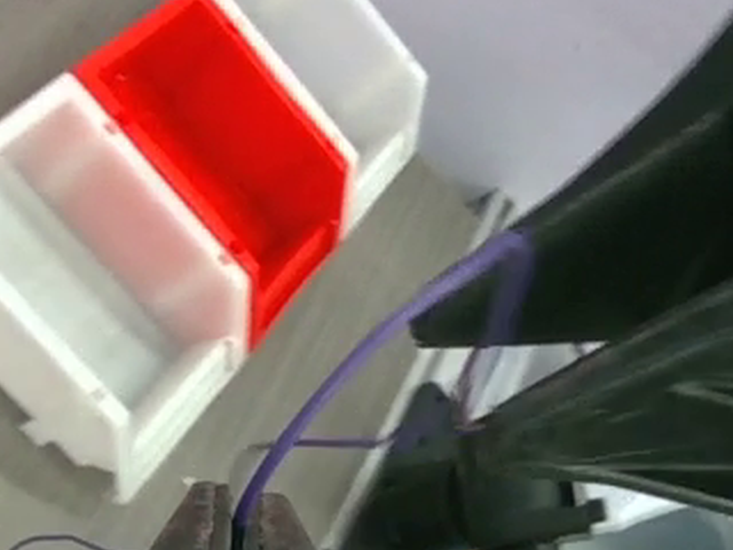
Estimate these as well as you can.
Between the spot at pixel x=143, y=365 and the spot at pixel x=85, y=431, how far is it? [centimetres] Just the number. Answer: 8.9
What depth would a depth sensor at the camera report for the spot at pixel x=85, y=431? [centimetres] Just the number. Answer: 47.2
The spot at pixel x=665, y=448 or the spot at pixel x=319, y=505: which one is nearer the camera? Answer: spot at pixel x=665, y=448
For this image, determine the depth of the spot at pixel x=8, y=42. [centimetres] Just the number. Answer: 57.6
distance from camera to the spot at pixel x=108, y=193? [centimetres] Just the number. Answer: 52.6
